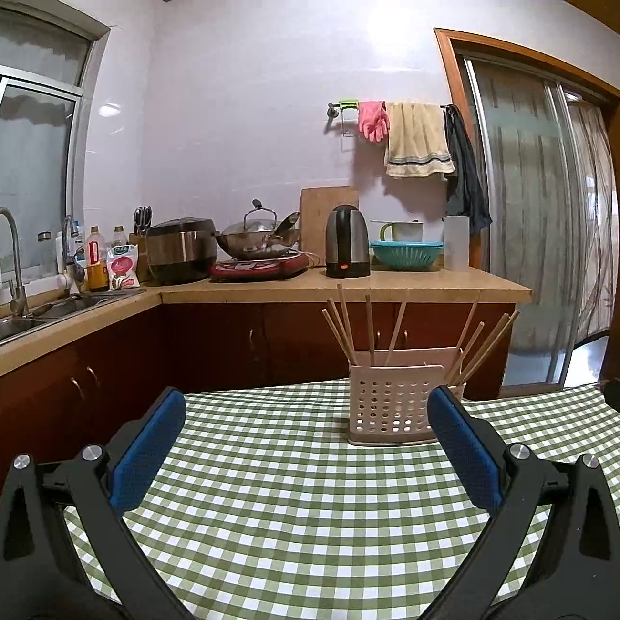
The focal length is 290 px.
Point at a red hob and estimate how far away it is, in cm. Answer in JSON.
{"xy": [282, 267], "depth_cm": 91.9}
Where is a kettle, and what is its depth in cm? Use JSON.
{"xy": [348, 259], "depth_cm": 89.1}
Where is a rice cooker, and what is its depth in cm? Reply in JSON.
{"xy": [181, 248], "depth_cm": 97.2}
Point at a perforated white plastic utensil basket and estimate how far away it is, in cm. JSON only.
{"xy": [388, 397], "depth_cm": 40.3}
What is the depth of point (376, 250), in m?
1.048
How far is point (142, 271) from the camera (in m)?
1.073
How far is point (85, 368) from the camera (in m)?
0.564
